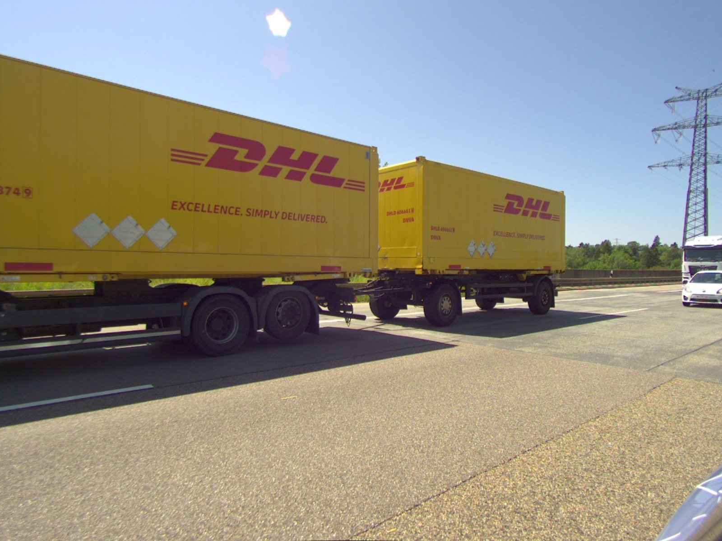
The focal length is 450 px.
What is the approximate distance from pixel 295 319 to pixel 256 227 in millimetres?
1815

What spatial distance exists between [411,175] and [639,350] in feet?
19.6

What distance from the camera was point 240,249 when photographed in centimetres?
756

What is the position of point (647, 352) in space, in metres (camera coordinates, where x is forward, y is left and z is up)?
(7.99, -5.02, -1.38)

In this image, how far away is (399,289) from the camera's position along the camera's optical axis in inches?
439

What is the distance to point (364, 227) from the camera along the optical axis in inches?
371

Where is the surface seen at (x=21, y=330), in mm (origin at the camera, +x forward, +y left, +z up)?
(6688, 5150, -874)

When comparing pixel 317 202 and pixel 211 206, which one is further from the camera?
pixel 317 202

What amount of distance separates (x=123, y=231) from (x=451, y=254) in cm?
761

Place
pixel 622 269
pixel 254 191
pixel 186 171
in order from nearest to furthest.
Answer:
pixel 186 171, pixel 254 191, pixel 622 269

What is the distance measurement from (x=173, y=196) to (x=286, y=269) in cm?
231

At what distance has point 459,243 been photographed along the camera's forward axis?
11.6m

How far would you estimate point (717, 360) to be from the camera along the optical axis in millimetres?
7355

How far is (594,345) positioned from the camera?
8574mm

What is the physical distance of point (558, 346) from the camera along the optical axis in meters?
8.51

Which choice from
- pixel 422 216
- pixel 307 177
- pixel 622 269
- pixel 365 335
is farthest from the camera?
pixel 622 269

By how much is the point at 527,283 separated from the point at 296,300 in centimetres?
862

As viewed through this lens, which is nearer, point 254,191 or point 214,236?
point 214,236

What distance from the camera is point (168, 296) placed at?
7.56 meters

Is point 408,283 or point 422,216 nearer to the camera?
point 422,216

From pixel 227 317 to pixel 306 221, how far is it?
7.39 ft

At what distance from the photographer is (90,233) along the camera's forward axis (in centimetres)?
623

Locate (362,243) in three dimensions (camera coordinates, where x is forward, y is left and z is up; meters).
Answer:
(9.40, -0.01, 0.54)
